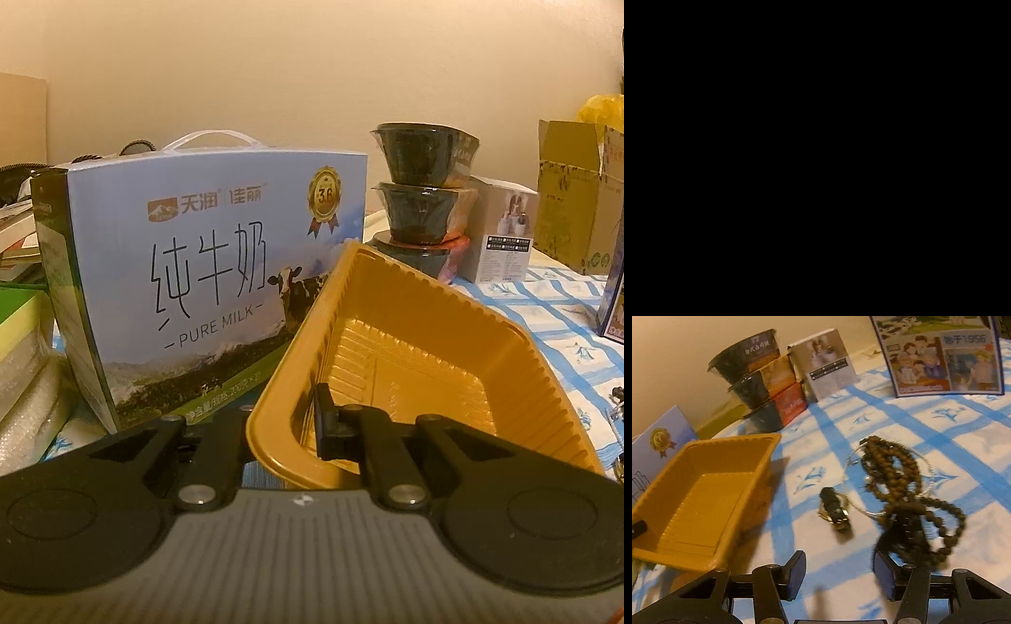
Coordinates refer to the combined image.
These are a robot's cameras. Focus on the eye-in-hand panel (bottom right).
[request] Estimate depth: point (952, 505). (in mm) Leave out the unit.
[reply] 192
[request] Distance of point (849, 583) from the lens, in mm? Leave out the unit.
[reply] 180
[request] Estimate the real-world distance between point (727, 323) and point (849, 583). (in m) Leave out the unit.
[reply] 1.265
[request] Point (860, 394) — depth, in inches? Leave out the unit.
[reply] 21.9
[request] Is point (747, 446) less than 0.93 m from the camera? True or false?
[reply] true
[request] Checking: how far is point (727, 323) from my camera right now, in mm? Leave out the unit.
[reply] 955
